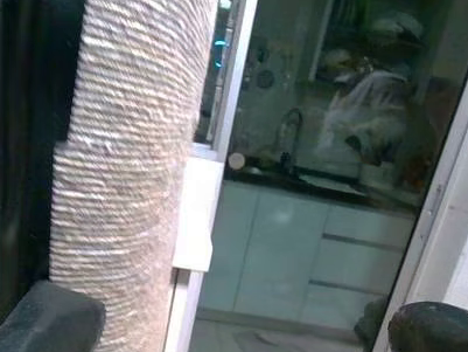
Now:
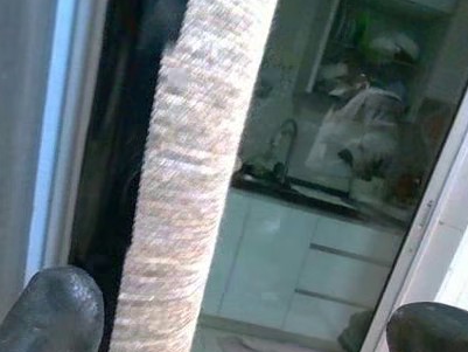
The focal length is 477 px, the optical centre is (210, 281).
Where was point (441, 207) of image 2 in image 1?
[451, 191]
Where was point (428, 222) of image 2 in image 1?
[438, 207]
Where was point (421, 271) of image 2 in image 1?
[435, 257]
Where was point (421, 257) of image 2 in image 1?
[434, 243]
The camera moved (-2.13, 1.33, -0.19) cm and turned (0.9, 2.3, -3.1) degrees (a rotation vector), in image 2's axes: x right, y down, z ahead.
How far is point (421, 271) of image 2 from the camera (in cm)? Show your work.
Match in image 1: (435, 257)
Lens distortion: small
Without the rotation = (435, 257) rotated by (-0.9, -2.3, 3.1) degrees = (413, 276)
Parallax in x = 413 − 421 = -8 px, too small to triangulate
Depth ≈ 121.4 cm
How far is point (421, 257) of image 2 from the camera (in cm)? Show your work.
Match in image 1: (434, 243)
Lens distortion: small
Without the rotation = (434, 243) rotated by (-0.9, -2.3, 3.1) degrees = (412, 263)
Parallax in x = 412 − 421 = -9 px, too small to triangulate
Depth ≈ 121.1 cm
